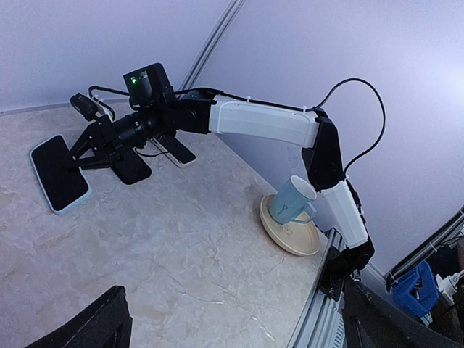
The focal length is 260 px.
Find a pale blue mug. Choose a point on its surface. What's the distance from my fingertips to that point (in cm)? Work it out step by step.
Where the fingertips would meet: pixel (236, 301), depth ≈ 9.4 cm
Pale blue mug: pixel (291, 201), depth ≈ 60.0 cm
Forward = object depth - fingertip depth = 60.0 - 9.4 = 50.6 cm
Right of the fingertips ≈ 13.7 cm
Down from the fingertips ≈ 1.3 cm
Straight-line distance = √(forward² + right² + down²) = √(50.6² + 13.7² + 1.3²) = 52.4 cm
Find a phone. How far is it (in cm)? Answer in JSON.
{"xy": [65, 186], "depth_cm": 36.4}
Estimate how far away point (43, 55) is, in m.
0.402
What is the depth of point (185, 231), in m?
0.467
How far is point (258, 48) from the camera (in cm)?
78.2
